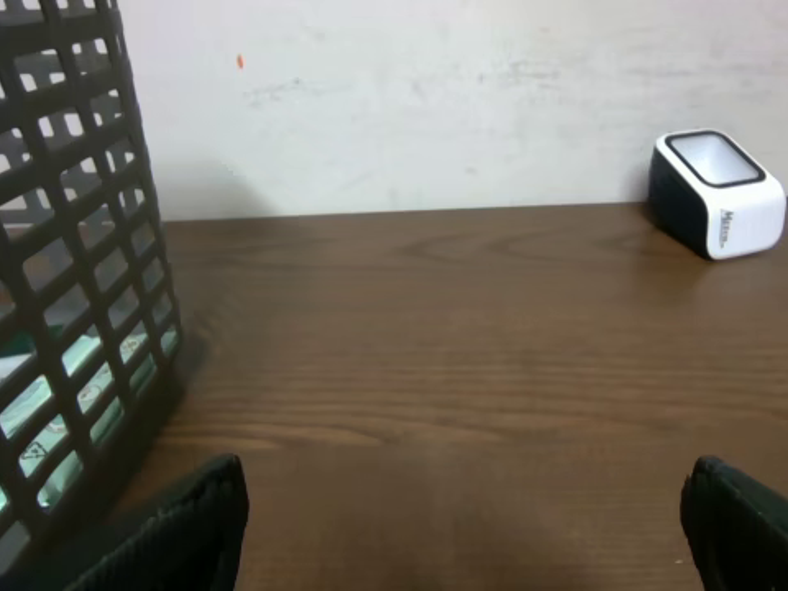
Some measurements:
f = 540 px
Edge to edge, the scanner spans 14.1 centimetres.
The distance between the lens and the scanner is 46.7 centimetres.
